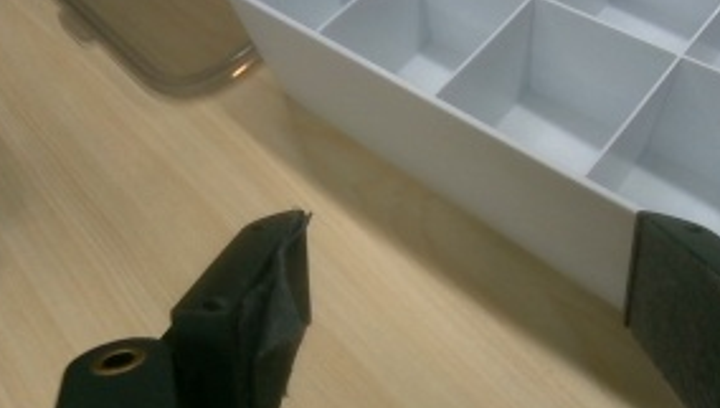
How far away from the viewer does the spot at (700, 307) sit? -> I'd estimate 7.5 cm.
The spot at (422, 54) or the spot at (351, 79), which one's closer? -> It's the spot at (351, 79).
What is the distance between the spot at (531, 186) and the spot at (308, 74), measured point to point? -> Just about 11.0 cm.
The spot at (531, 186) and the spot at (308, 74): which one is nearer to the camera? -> It looks like the spot at (531, 186) is nearer.
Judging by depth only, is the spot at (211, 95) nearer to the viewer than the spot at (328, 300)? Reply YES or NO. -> NO
